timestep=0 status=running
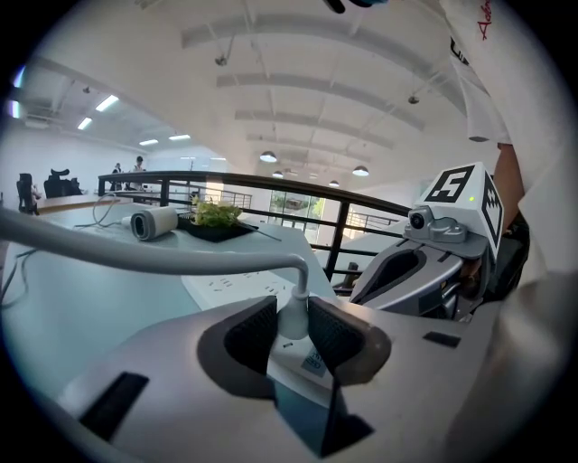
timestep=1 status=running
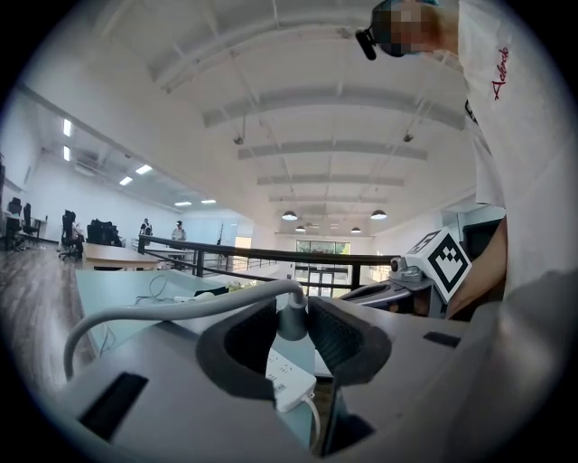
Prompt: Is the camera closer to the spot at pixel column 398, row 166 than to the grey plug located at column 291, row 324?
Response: No.

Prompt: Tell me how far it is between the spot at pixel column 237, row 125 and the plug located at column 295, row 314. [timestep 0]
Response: 5.87 meters.

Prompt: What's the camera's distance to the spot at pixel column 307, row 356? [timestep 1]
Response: 0.28 meters.

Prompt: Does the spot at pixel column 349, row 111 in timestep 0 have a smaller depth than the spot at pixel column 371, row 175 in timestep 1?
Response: Yes.

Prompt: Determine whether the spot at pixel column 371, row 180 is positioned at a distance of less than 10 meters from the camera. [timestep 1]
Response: Yes.

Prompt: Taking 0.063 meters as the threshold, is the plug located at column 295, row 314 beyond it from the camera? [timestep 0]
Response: Yes.

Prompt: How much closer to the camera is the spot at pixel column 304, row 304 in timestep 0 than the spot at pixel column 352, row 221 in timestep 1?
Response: 6.28 meters.

